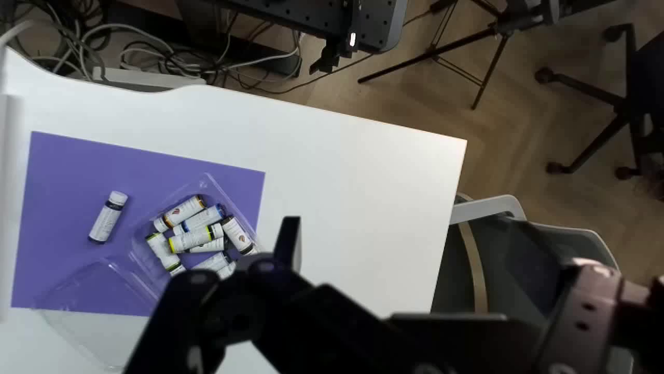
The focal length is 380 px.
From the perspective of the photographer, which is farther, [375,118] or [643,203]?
[643,203]

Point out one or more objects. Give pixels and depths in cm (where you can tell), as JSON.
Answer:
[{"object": "purple sheet", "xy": [63, 177], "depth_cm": 54.3}, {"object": "clear bowl", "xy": [203, 185]}, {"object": "open lid", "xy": [99, 322], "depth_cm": 58.8}]

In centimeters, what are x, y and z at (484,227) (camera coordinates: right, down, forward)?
(40.0, 10.2, 101.1)

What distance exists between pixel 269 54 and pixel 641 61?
4.462 feet

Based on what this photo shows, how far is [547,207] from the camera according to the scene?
177.6 centimetres

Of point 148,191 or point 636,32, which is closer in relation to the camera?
point 148,191

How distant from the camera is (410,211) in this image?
0.70 m

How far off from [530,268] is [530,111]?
1768 millimetres

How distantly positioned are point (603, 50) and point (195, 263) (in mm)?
1969

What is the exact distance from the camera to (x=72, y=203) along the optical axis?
1.807 ft

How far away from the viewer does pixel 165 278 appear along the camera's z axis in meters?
0.60

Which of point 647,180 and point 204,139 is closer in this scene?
point 204,139

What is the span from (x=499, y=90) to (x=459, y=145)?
1084 mm

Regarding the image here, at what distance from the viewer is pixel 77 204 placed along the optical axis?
552 millimetres

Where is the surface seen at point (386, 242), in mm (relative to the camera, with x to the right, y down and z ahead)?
(95, 97, 695)

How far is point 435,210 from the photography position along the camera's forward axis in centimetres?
71.2

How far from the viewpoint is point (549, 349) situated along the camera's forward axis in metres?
0.07

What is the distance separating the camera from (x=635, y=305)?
0.364 feet
